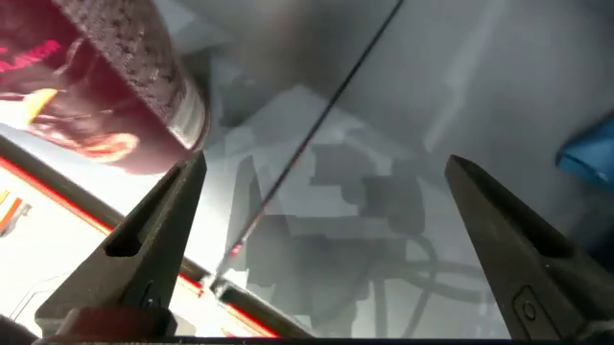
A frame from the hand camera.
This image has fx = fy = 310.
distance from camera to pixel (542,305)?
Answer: 7.3 cm
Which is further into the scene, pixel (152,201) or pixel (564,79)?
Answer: pixel (564,79)
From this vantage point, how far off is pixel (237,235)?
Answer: 17.6 cm
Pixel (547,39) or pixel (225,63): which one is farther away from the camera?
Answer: pixel (547,39)
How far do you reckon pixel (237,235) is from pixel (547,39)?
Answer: 27.0 cm
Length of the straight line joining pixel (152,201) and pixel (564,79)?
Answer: 28.6 cm
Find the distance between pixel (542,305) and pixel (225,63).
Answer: 19.7 cm
